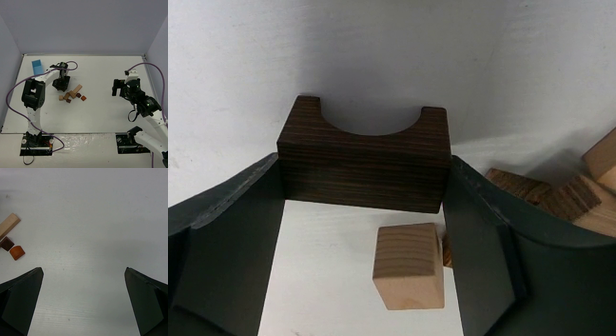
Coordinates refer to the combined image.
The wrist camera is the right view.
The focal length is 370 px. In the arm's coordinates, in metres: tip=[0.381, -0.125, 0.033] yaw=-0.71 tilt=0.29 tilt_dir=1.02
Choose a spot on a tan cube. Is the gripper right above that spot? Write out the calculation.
Tan cube: pixel (407, 265)
Where the gripper would land: (364, 162)
Error right in the image ≈ 0.020 m
Error up in the image ≈ -0.057 m
Image right, in the arm's axes = (cos(yaw), sin(yaw)) = (cos(-0.71), sin(-0.71)) = (0.758, -0.652)
Image up, in the arm's axes = (-sin(yaw), cos(yaw)) = (0.652, 0.758)
Move = error right · image right + error up · image up = 0.020 · (0.758, -0.652) + (-0.057) · (0.652, 0.758) = (-0.022, -0.056) m
Goal = tip + move = (0.381, -0.125) + (-0.022, -0.056) = (0.359, -0.181) m
Length of the move = √((-0.022)² + (-0.056)²) = 0.060 m
Lined up (within 0.02 m)? 0.060 ≥ 0.02, so no
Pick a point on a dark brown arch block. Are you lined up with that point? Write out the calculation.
Dark brown arch block: pixel (363, 157)
Where the gripper would land: (364, 162)
Error right in the image ≈ 0.002 m
Error up in the image ≈ 0.015 m
Image right, in the arm's axes = (cos(yaw), sin(yaw)) = (cos(-0.71), sin(-0.71)) = (0.758, -0.652)
Image up, in the arm's axes = (-sin(yaw), cos(yaw)) = (0.652, 0.758)
Move = error right · image right + error up · image up = 0.002 · (0.758, -0.652) + 0.015 · (0.652, 0.758) = (0.011, 0.010) m
Goal = tip + move = (0.381, -0.125) + (0.011, 0.010) = (0.392, -0.115) m
Length of the move = √(0.011² + 0.010²) = 0.015 m
Lined up (within 0.02 m)? 0.015 < 0.02, so yes
